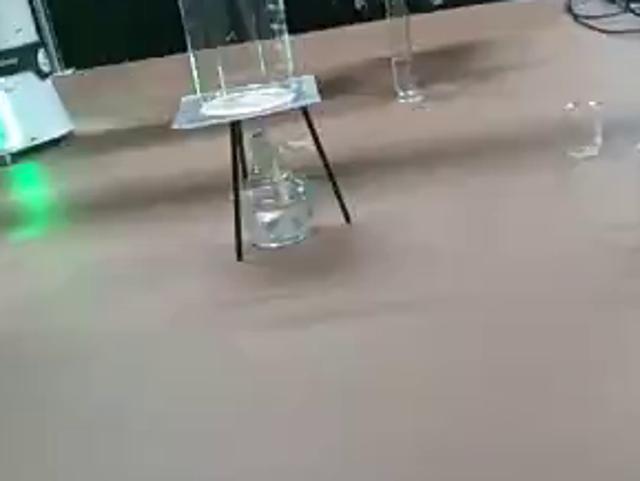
From where the picture was taken, the point at (76, 105) is about 5.2 feet away.
Out of the point at (129, 231) and the point at (477, 54), closest to the camera is the point at (129, 231).
The point at (636, 462) sits 1.4 feet from the camera.
